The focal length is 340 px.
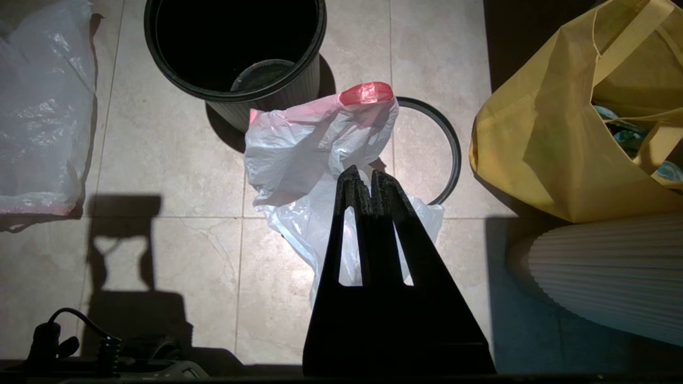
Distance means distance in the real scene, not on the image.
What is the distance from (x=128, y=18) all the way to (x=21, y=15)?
224mm

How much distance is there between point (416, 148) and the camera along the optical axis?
2.312 ft

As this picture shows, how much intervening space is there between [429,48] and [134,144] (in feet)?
2.155

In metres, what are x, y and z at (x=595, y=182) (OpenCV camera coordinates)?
(0.331, -0.014, 0.444)

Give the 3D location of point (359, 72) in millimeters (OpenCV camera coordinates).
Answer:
(38, -258, 734)

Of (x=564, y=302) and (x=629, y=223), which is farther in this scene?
(x=564, y=302)

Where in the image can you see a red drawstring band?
(368, 94)

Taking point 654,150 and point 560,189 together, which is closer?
point 654,150

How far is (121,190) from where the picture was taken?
0.697 metres

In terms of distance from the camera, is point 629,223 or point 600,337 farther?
point 600,337

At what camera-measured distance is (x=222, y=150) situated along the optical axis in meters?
0.718

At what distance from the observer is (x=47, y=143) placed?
0.653 m

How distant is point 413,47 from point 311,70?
0.328 m

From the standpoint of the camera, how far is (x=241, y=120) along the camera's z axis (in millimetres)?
568

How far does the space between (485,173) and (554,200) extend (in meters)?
0.129

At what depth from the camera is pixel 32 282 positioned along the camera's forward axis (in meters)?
0.669

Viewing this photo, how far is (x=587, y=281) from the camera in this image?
0.437m

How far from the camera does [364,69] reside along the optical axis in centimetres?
73.5
